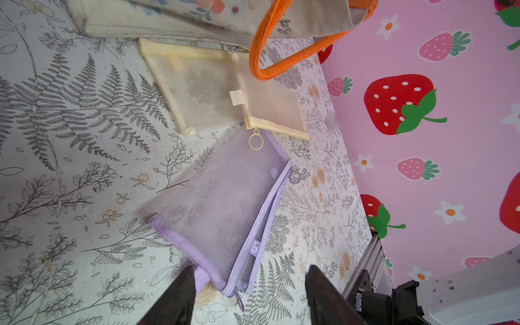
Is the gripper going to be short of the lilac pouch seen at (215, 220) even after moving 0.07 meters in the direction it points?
yes
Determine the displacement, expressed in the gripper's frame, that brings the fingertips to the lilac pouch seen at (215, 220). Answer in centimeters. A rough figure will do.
5 centimeters left / 7 centimeters down / 12 centimeters forward
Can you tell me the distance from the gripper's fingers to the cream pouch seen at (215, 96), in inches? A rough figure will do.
approx. 10 inches
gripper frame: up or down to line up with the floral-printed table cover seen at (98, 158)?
up
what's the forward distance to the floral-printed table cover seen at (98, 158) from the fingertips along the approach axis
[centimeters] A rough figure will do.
approx. 9 centimeters
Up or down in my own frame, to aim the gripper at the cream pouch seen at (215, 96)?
up
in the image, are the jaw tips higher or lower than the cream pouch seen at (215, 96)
lower
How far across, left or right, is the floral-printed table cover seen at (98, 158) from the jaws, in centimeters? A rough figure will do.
14 centimeters left
